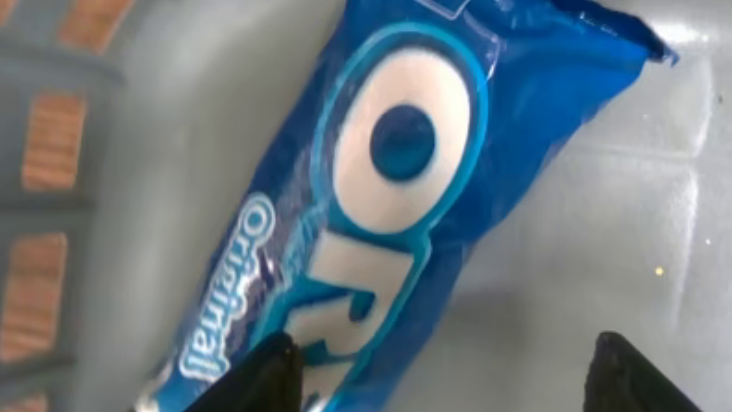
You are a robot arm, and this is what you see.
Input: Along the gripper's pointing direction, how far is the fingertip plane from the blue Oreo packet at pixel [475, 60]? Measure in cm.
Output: 1.4 centimeters
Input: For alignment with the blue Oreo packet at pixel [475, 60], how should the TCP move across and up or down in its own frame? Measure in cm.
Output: 0.7 centimeters to the right / 4.6 centimeters up
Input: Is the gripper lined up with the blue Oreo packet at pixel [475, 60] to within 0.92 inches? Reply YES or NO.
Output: NO
